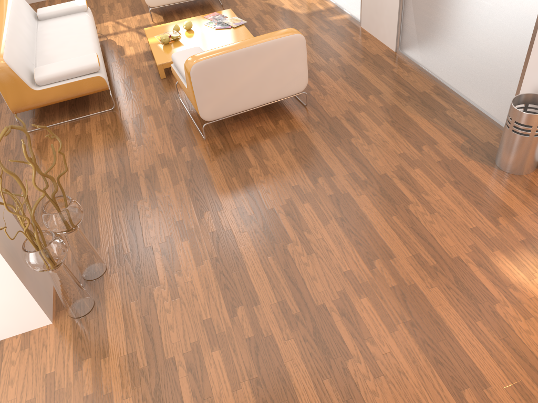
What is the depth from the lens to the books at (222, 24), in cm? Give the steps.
Edge pixels: (215, 27), (231, 26)
Physical size parallel to the image plane ≈ 17.6 cm
Size in the image = √((231 - 215)² + (27 - 26)²) = 16 px
Focal length ≈ 470 px
Depth = focal length × physical size / size in the image = 470 × 17.6 / 16 = 517.0 cm
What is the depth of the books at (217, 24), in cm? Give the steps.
Edge pixels: (205, 25), (230, 25)
Physical size parallel to the image plane ≈ 26.8 cm
Size in the image = 230 - 205 = 25 px
Depth = focal length × physical size / size in the image = 470 × 26.8 / 25 = 503.8 cm
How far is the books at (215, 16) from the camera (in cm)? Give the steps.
Edge pixels: (204, 18), (225, 15)
Physical size parallel to the image plane ≈ 22.9 cm
Size in the image = √((225 - 204)² + (18 - 15)²) = 21 px
Depth = focal length × physical size / size in the image = 470 × 22.9 / 21 = 512.5 cm
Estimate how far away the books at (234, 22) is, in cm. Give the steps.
Edge pixels: (223, 21), (246, 22)
Physical size parallel to the image plane ≈ 24.8 cm
Size in the image = √((246 - 223)² + (22 - 21)²) = 23 px
Depth = focal length × physical size / size in the image = 470 × 24.8 / 23 = 506.8 cm
